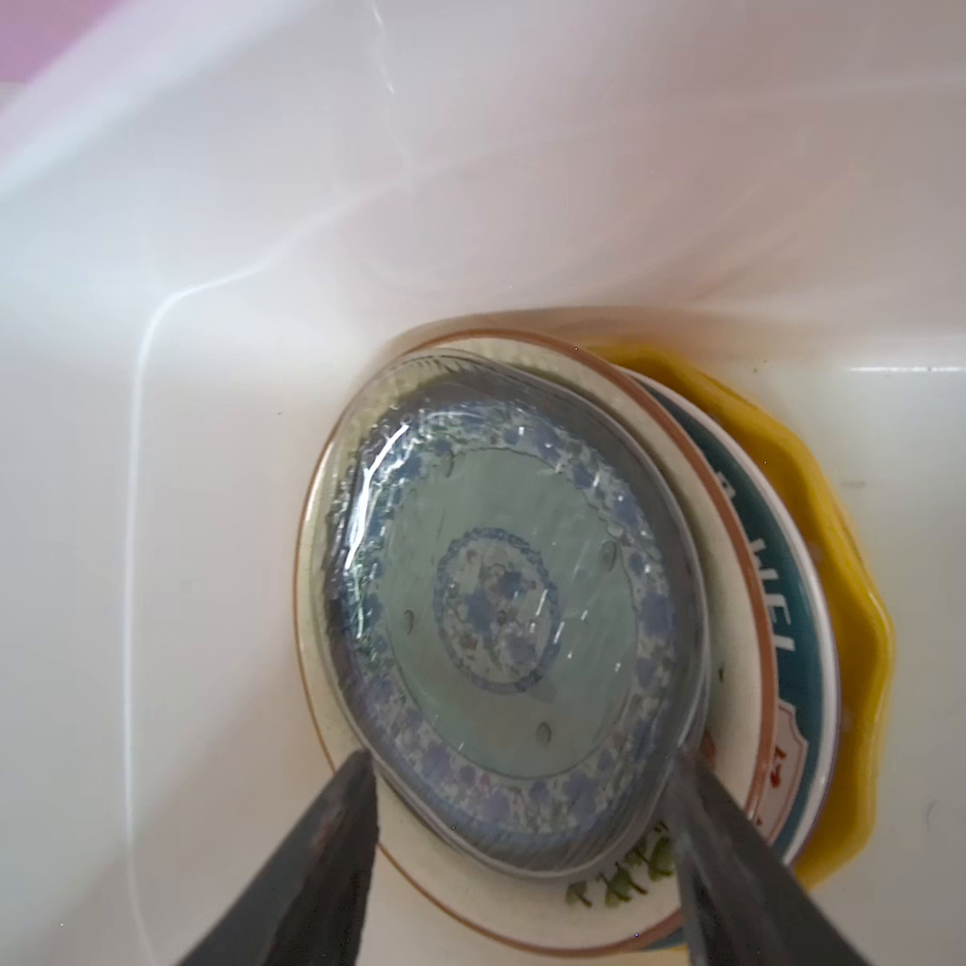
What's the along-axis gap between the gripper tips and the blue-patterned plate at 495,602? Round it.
0.09 m or so.
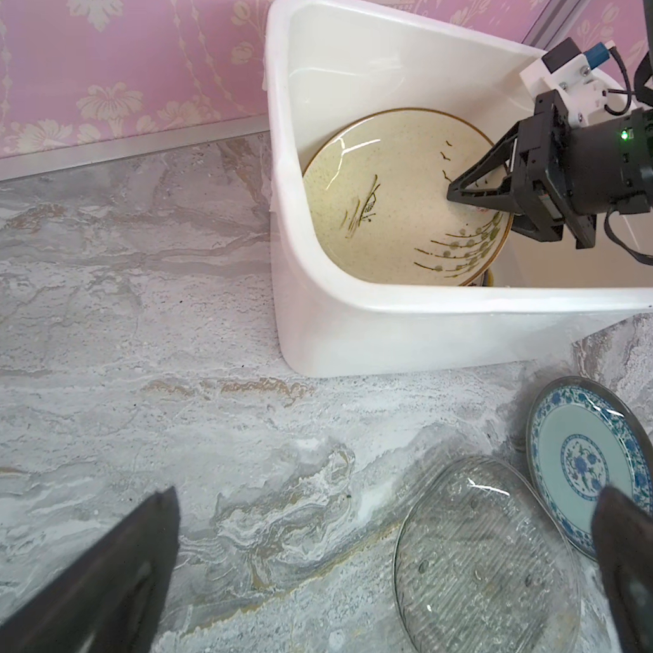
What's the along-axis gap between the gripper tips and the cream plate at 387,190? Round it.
0.30 m or so.
